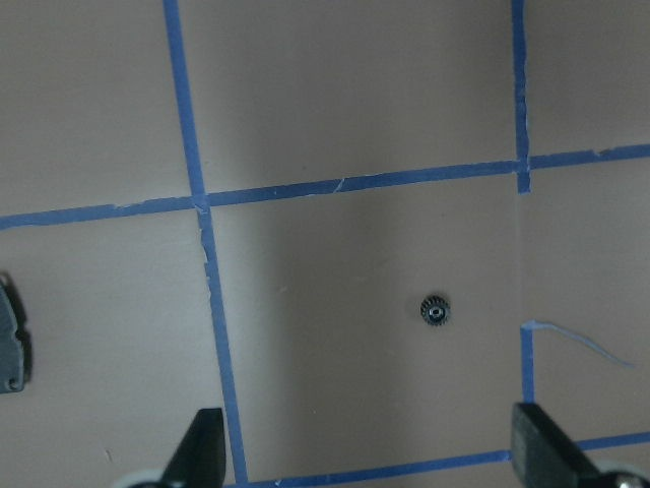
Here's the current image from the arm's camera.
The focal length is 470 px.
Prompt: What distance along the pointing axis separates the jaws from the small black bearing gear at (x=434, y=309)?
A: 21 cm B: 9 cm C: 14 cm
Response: A: 21 cm

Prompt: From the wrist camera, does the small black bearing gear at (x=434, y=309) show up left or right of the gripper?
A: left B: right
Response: B: right

